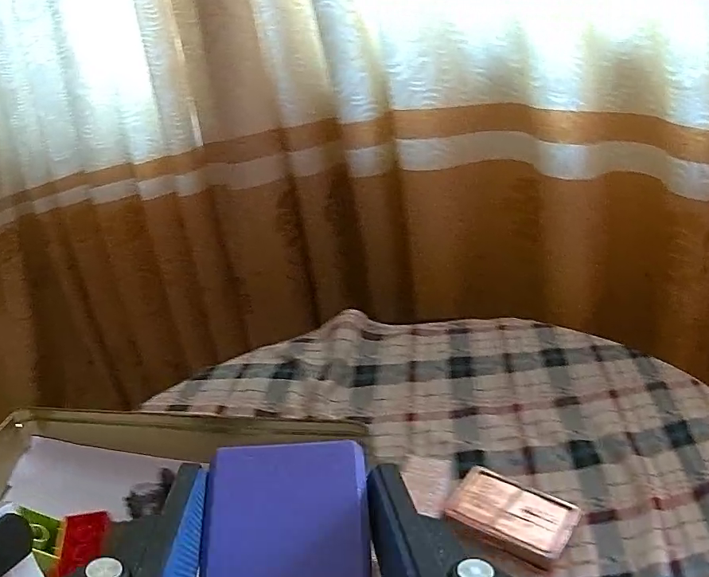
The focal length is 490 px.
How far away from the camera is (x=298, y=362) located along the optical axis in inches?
16.62

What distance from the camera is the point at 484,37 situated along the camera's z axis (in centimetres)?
47.4

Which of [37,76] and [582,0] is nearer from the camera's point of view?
[582,0]

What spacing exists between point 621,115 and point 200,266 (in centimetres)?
62.7

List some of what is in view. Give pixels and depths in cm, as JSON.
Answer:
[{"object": "purple rounded-edge rectangular block", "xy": [284, 524], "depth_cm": 10.0}, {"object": "pale pinkish block", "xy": [427, 480], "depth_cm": 24.9}, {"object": "plaid cloth", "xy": [638, 440], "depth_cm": 29.0}, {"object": "copper-coloured rectangular bar", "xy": [512, 520], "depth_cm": 24.1}, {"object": "cream-and-tan striped curtain", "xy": [360, 161], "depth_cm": 55.9}]

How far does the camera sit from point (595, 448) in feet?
0.972

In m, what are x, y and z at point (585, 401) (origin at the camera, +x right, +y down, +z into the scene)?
(0.178, 0.079, 0.337)

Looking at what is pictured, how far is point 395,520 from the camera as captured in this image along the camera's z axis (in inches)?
3.62

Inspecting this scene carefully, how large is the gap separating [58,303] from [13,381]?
0.230 meters

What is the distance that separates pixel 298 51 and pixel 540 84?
28.8 cm

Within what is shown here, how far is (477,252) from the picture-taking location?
559 mm

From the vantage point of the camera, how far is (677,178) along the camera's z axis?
38.0cm

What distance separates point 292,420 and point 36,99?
0.978m

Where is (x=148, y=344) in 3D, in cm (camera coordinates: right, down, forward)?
(-42.6, 11.1, 94.8)

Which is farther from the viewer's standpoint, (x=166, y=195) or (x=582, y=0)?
(x=166, y=195)

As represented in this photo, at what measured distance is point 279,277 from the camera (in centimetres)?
66.1

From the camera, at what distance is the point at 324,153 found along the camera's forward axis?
600 mm

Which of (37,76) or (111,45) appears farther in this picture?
(37,76)
